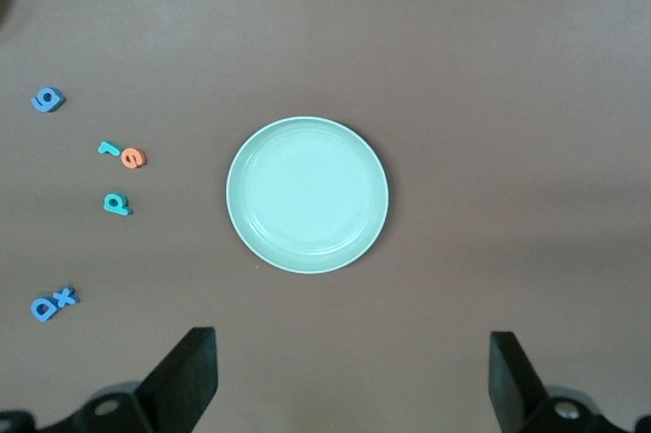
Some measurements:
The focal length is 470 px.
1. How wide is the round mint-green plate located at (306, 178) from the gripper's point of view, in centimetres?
19.8
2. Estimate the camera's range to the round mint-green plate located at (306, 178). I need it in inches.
23.1
